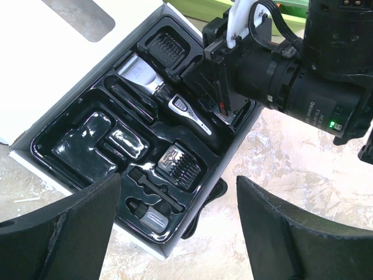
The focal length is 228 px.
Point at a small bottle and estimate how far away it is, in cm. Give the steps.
Position in the image: (150, 219)
Endpoints: (129, 203), (165, 227)
Apparent size = sqrt((165 - 129)^2 + (227 - 203)^2) = 43 px
Real size ≈ 5.4 cm
Distance from the camera = focal length * real size / apparent size = 228 * 5.4 / 43 = 28.6 cm
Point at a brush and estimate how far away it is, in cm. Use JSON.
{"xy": [154, 189], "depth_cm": 28.2}
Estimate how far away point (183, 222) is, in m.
0.29
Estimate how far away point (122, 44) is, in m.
0.29
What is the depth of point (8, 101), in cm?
23.0
